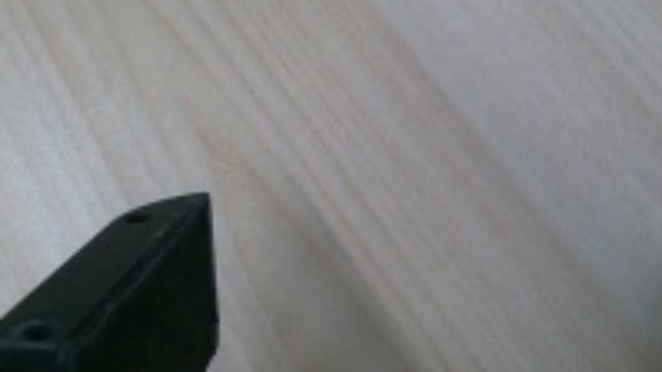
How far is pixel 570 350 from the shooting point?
11.3 cm

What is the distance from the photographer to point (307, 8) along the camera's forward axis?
13.9 centimetres

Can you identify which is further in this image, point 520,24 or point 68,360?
point 520,24

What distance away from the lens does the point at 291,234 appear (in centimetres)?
12.7

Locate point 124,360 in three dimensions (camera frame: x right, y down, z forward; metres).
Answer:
(-0.020, 0.017, 0.073)

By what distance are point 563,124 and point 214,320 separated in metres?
0.068

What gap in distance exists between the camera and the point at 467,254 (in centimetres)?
12.1

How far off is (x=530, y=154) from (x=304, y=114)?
0.135ft

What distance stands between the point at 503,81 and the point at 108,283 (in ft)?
0.263

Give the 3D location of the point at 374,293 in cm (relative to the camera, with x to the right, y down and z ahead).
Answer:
(0.8, 1.8, 12.2)

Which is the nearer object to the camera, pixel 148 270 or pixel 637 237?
pixel 148 270

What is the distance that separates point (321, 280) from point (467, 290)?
0.081ft

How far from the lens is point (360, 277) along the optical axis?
0.404ft

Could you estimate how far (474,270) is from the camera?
0.393 ft

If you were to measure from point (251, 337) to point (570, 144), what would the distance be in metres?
0.064

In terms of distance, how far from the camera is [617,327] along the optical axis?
0.113 meters

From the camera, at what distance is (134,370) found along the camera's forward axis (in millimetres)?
75

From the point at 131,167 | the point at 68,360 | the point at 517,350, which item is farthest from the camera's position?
the point at 131,167

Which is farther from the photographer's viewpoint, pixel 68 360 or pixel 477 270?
pixel 477 270

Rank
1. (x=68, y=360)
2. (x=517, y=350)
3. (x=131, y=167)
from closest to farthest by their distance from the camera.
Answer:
(x=68, y=360)
(x=517, y=350)
(x=131, y=167)

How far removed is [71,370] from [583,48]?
0.100 meters

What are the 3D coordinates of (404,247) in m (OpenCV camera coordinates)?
(0.013, 0.010, 0.123)

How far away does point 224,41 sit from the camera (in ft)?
0.458
